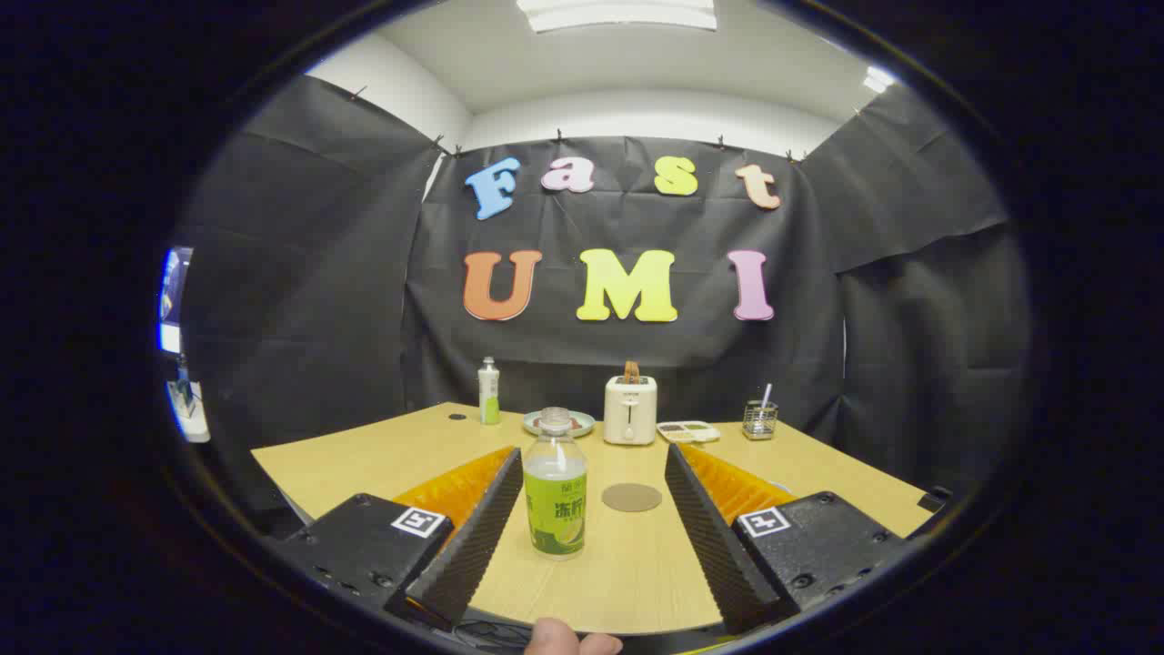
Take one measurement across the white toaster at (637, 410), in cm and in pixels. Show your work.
Physical size ≈ 11.6 cm
Opposite edges: (605, 410), (656, 410)
Size in the image = 656 − 605 = 51 px
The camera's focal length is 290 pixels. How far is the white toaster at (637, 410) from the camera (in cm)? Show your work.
Distance from the camera = focal length × physical size ÷ size in the image = 290 × 11.6 ÷ 51 = 66.0 cm
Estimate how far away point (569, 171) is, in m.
1.021
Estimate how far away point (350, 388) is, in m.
0.695
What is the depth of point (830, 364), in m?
0.816
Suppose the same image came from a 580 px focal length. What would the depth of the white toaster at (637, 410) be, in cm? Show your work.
Distance from the camera = focal length × physical size ÷ size in the image = 580 × 11.6 ÷ 51 = 131.9 cm
